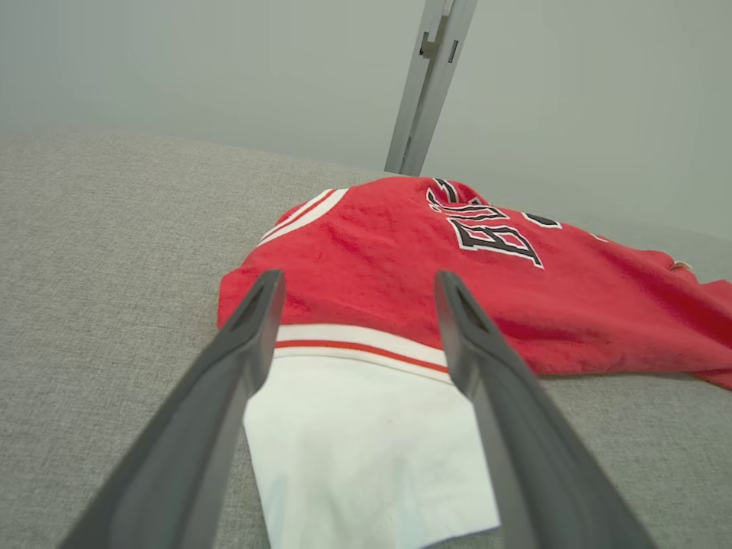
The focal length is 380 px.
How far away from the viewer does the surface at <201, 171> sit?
338 millimeters

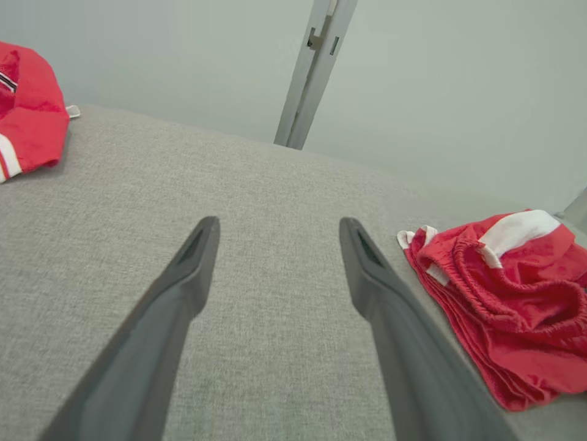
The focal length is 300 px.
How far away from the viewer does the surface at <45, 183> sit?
216 millimeters

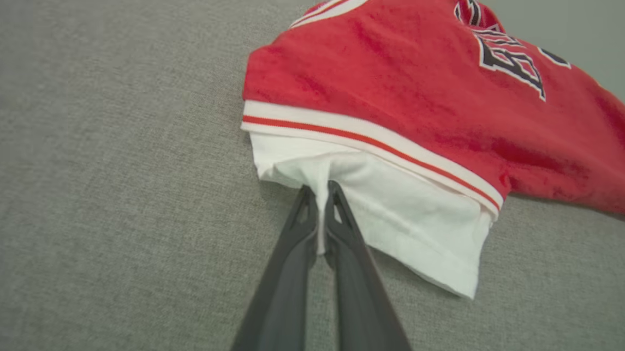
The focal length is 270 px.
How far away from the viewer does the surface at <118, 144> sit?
134 millimeters

